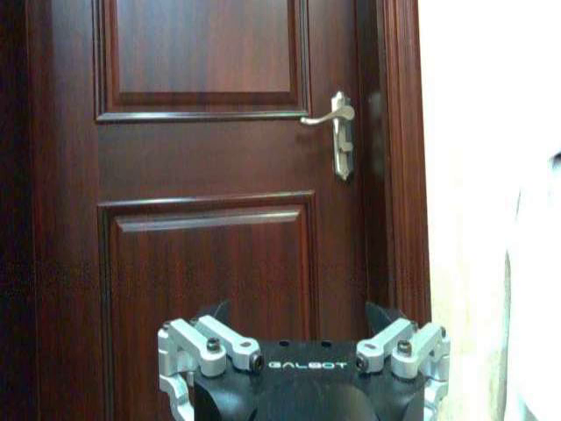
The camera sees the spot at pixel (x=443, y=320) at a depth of 0.562 metres.
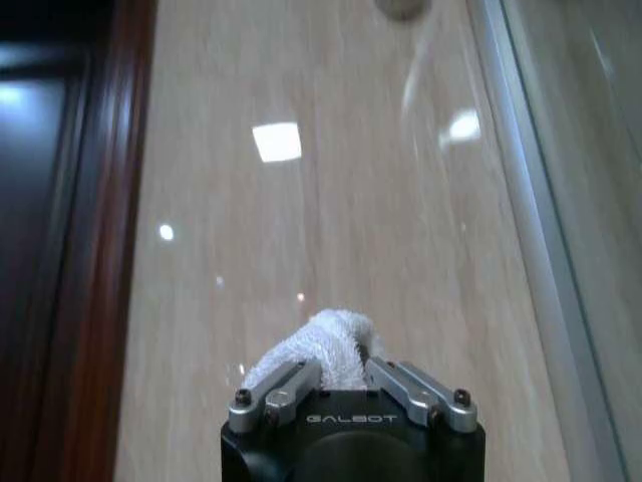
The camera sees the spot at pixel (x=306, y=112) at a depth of 0.462 metres.
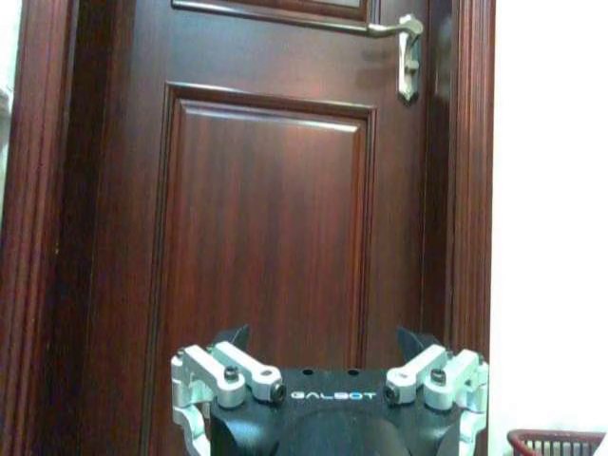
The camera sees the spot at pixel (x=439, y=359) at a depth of 0.143 metres.
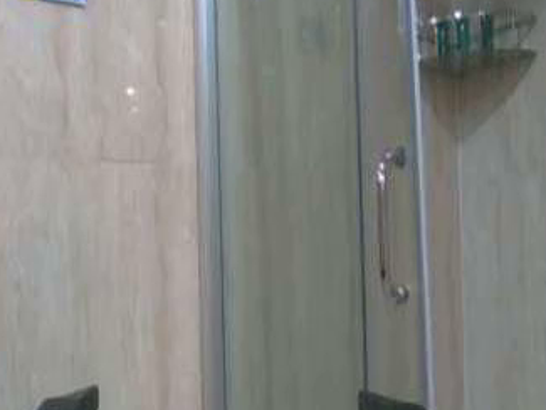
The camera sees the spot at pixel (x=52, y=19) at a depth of 0.903 metres.
